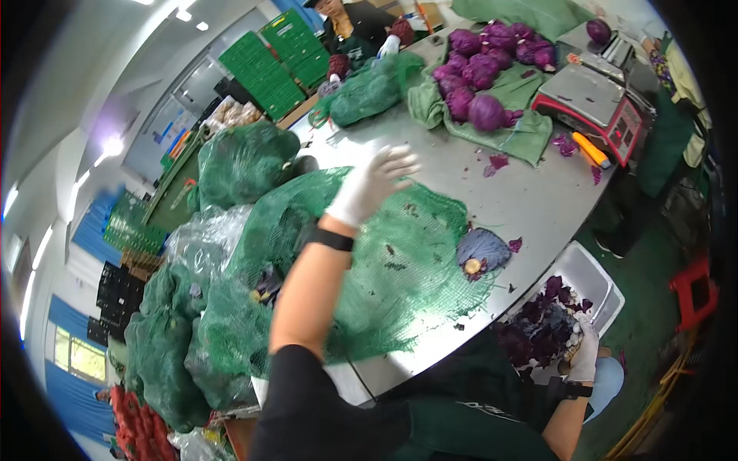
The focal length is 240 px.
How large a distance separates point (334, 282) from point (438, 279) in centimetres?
23.2

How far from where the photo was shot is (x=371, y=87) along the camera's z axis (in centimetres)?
79.2

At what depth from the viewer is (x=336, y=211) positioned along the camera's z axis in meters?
0.336

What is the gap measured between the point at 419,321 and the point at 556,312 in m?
0.938

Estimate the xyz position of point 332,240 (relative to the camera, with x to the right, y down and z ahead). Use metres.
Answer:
(-0.045, 0.021, 0.329)

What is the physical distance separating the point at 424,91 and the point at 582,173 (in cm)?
53.0

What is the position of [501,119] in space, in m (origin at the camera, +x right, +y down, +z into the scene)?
(0.361, -0.282, 0.507)

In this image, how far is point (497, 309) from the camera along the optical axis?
37.1 cm

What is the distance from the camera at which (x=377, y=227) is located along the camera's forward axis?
595mm

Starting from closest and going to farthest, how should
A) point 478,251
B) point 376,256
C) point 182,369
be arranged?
point 478,251 < point 376,256 < point 182,369

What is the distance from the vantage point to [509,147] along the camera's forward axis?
50.9cm

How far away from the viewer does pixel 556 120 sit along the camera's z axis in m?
0.458

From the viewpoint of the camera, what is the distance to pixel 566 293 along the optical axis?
0.860 meters

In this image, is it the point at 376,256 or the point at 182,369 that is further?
the point at 182,369

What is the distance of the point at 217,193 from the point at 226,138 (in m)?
0.214

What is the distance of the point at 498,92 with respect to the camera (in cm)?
60.0

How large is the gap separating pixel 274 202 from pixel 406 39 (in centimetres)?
109.1

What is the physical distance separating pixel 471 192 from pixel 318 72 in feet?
7.365

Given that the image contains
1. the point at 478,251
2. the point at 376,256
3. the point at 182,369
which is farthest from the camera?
the point at 182,369

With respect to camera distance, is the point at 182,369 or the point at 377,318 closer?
the point at 377,318

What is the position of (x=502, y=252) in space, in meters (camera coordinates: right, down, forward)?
(0.264, 0.051, 0.399)

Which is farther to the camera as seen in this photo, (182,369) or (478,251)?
(182,369)

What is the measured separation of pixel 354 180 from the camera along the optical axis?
1.105ft
